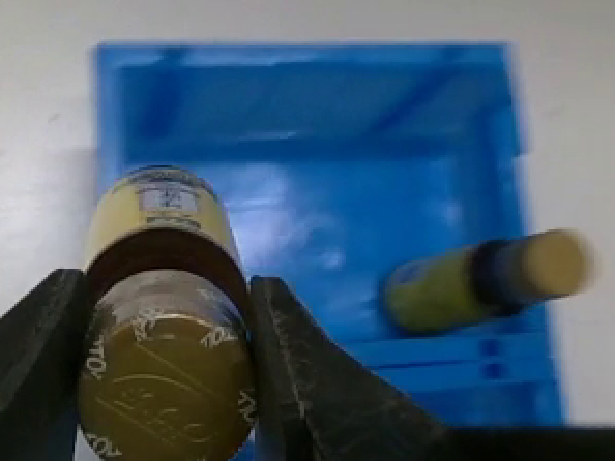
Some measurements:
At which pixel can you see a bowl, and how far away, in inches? No bowl in this image.
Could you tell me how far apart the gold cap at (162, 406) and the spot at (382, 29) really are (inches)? 17.3 in.
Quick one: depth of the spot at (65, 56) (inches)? 18.3 in.
